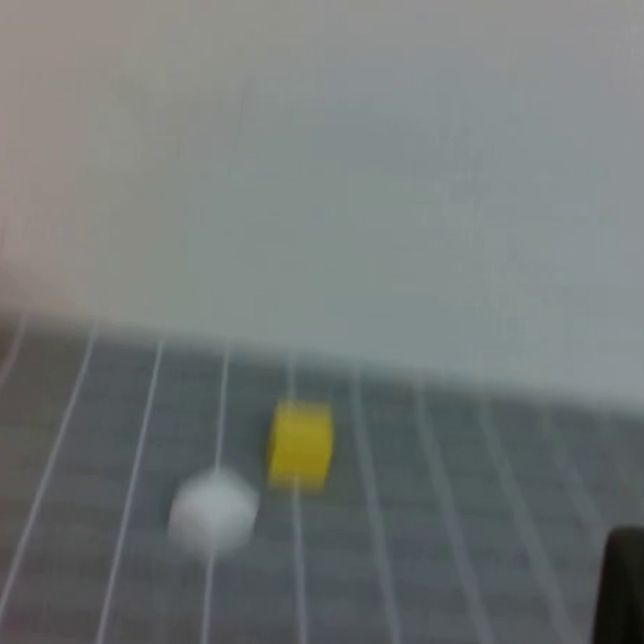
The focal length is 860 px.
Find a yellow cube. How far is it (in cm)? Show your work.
Location: (301, 446)
Endpoints: (270, 443), (332, 448)
Apparent size = √((332 − 270)² + (448 − 443)²) = 62 px
Actual size ≈ 3.8 cm
Depth = focal length × actual size / apparent size = 860 × 3.8 / 62 = 52.7 cm
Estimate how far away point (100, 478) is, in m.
0.51
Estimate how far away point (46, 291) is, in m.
0.64
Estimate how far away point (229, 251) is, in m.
0.62
